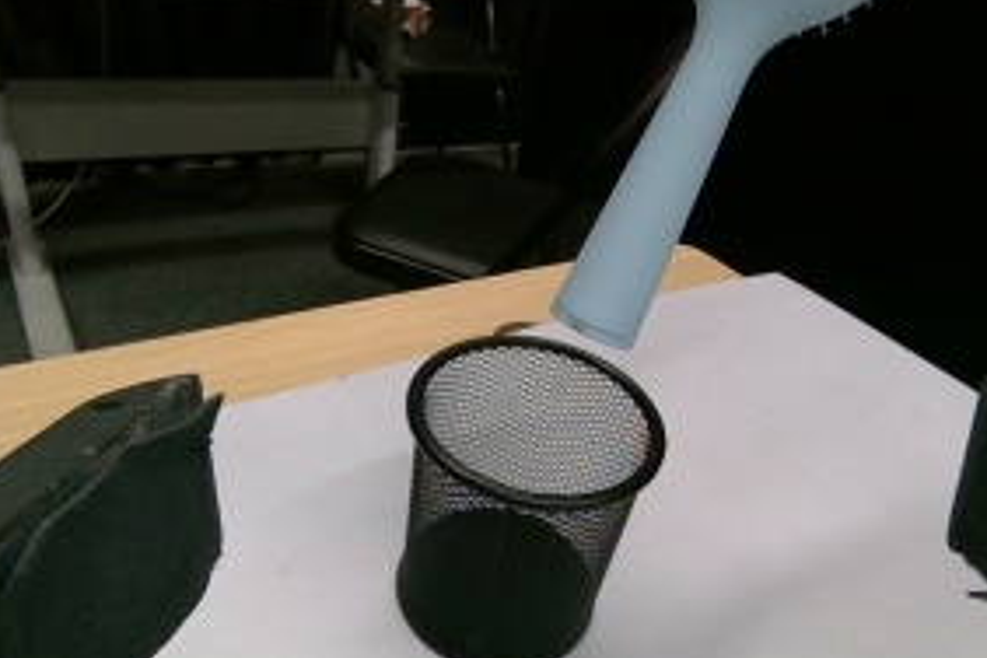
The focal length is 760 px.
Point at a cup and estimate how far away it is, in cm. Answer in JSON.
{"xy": [537, 428], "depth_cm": 31.1}
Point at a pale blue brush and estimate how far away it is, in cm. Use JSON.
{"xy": [631, 229], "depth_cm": 23.5}
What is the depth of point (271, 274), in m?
1.698
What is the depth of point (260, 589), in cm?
29.9
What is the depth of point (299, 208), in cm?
197.6
